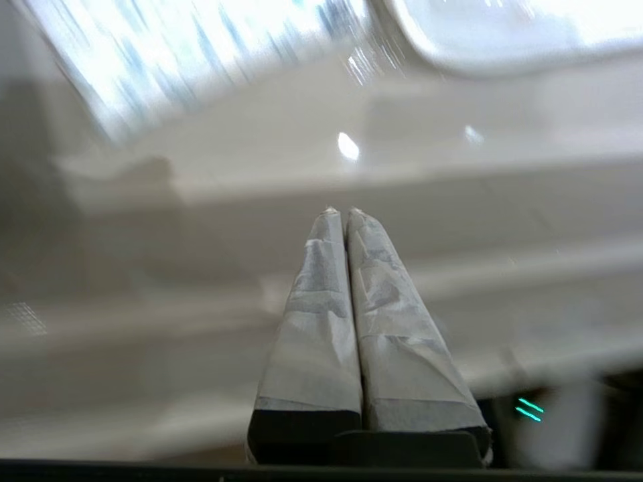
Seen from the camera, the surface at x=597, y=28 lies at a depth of 32 centimeters.
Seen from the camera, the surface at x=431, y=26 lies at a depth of 29 centimeters.
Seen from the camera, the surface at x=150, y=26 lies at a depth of 26 centimeters.
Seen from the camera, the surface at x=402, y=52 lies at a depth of 30 centimeters.
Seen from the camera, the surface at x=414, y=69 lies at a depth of 31 centimeters.
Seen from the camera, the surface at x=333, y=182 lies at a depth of 28 centimeters.
